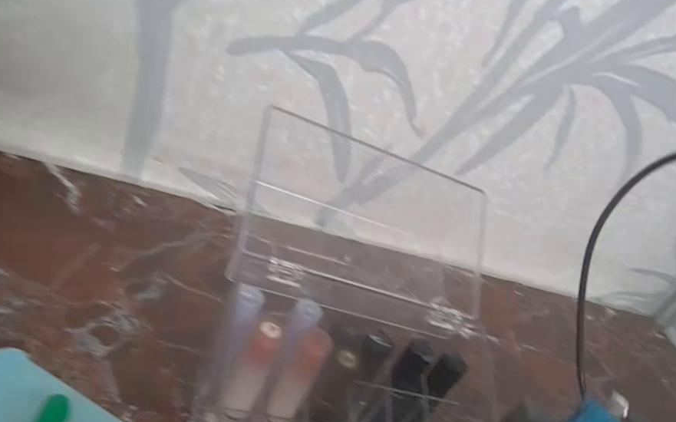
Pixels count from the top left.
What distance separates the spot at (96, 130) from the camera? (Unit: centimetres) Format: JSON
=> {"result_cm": 49.2}
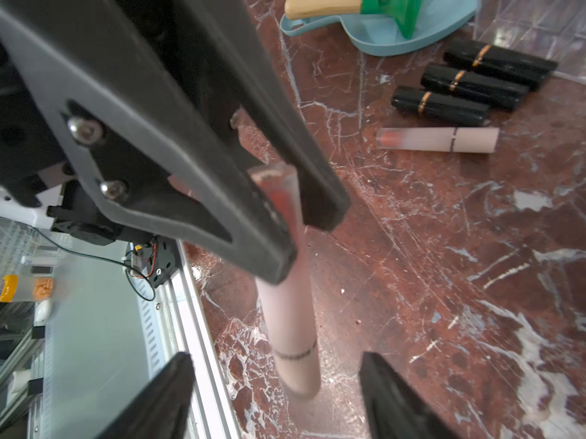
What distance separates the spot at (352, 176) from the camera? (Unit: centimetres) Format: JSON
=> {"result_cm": 27.3}
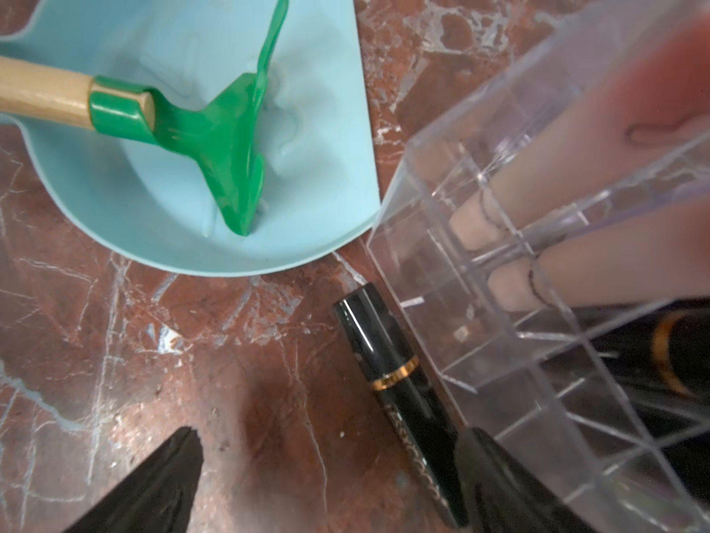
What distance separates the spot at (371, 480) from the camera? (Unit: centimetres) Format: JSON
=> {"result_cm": 11.4}
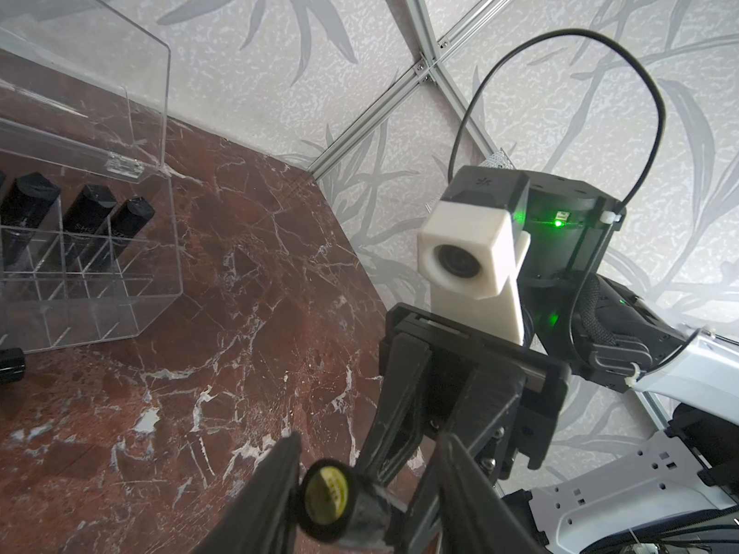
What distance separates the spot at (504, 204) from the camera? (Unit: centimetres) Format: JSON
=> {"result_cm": 11.9}
